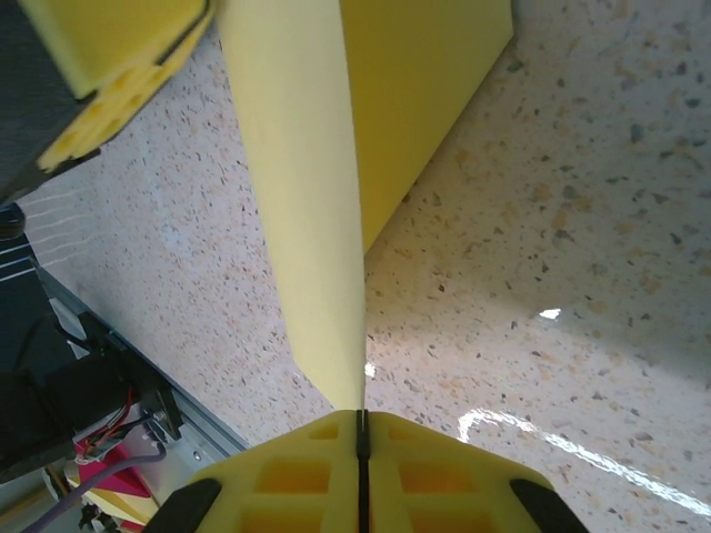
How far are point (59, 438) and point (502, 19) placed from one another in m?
0.441

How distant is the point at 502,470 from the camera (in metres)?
0.064

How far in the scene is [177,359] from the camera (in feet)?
1.073

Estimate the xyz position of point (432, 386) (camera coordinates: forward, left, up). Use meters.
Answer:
(0.143, -0.025, -0.038)

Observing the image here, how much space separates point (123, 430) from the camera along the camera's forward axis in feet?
1.513

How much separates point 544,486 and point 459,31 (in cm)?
8.1

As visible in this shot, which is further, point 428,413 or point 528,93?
point 428,413

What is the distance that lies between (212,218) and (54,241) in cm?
36.6

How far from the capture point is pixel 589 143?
8.3cm

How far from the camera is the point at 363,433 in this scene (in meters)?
0.077

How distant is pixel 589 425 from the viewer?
0.108m

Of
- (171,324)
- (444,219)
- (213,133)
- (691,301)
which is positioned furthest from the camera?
(171,324)

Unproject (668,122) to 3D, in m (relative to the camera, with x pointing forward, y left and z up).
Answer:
(0.074, -0.053, 0.025)

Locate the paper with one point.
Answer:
(306, 189)

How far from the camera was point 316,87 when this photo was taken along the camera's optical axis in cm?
7.8

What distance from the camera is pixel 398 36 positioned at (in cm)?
8.4

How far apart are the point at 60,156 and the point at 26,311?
0.650 meters

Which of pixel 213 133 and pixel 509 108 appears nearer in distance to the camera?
pixel 509 108
